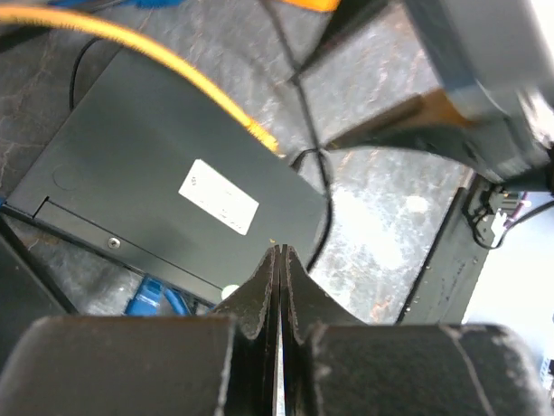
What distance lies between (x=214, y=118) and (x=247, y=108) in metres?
0.05

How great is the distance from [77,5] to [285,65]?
0.13m

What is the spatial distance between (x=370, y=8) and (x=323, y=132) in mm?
153

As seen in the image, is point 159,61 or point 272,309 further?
point 159,61

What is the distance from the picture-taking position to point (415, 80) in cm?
35.5

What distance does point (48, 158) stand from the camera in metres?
0.14

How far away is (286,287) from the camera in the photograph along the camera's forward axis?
98 mm

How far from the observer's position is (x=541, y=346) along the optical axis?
63.8 cm

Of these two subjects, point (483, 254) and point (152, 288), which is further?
point (483, 254)

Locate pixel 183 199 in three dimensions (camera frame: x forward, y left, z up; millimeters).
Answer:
(181, 47, 4)

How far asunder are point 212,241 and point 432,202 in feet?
0.94

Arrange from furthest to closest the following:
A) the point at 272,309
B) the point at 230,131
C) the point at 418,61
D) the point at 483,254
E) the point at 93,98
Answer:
the point at 483,254
the point at 418,61
the point at 230,131
the point at 93,98
the point at 272,309

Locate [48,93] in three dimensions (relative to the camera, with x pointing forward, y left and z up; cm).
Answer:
(17.4, 11.2, 5.6)

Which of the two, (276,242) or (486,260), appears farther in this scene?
(486,260)

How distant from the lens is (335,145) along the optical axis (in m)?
0.21

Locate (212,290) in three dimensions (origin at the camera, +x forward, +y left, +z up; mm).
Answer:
(193, 35, -45)

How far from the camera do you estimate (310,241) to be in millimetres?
241

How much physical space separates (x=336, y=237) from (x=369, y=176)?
2.59 inches

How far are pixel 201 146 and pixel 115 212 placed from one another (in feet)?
0.18

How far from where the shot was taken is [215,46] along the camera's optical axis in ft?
0.73

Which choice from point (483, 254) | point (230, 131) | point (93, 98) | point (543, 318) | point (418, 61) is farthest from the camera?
point (543, 318)

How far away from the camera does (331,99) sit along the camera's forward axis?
287 millimetres

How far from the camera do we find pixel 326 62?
0.28 metres
